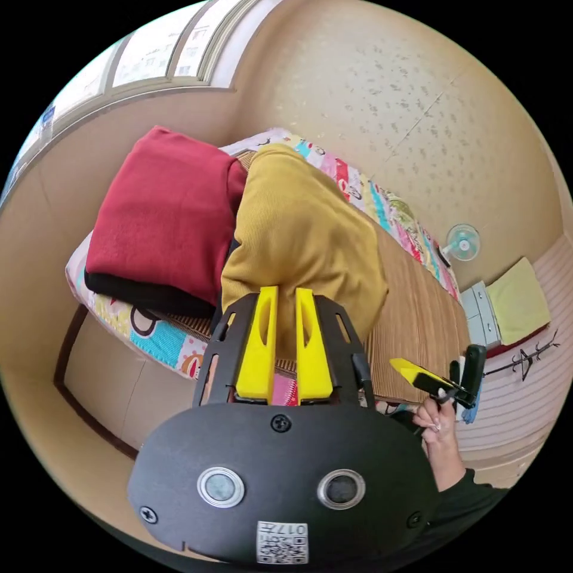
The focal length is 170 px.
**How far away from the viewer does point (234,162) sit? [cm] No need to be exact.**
Roughly 27 cm.

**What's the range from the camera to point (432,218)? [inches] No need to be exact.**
Roughly 46 in.

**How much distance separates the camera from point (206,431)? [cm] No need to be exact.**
Roughly 4 cm.

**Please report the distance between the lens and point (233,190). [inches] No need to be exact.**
Roughly 9 in.

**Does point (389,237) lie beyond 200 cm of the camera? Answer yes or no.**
No.

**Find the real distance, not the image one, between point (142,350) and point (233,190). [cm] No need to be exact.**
Roughly 32 cm.

